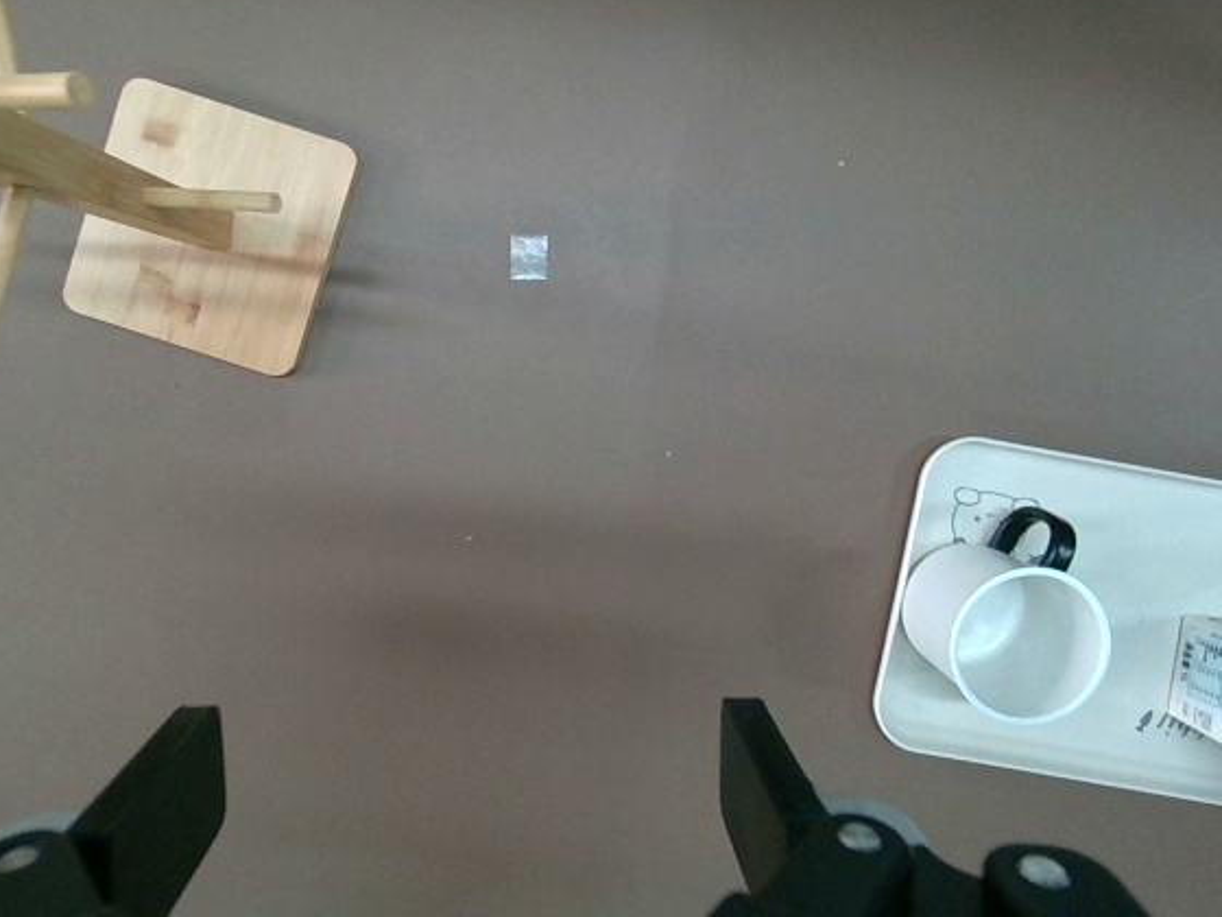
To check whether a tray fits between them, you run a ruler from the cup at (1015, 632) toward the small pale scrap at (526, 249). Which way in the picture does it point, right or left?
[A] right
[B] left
B
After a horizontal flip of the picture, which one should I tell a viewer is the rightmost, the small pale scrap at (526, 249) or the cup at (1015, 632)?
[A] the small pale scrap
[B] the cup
A
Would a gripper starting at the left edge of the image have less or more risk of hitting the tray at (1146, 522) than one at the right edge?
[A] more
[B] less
B
